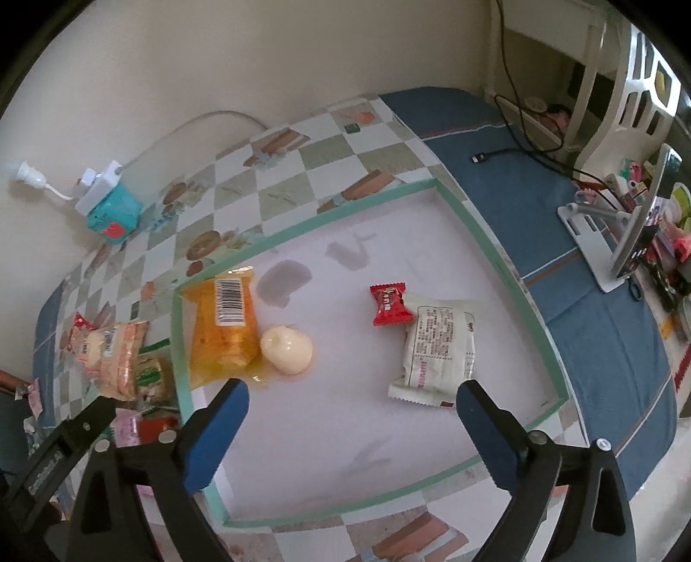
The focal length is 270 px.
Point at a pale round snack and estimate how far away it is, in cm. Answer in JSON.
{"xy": [286, 348], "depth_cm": 18.3}
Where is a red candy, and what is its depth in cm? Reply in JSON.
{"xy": [392, 311], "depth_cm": 19.5}
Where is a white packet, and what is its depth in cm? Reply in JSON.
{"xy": [440, 340], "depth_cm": 18.2}
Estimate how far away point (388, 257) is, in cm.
23.6
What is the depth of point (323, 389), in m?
0.20
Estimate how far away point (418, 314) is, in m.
0.19
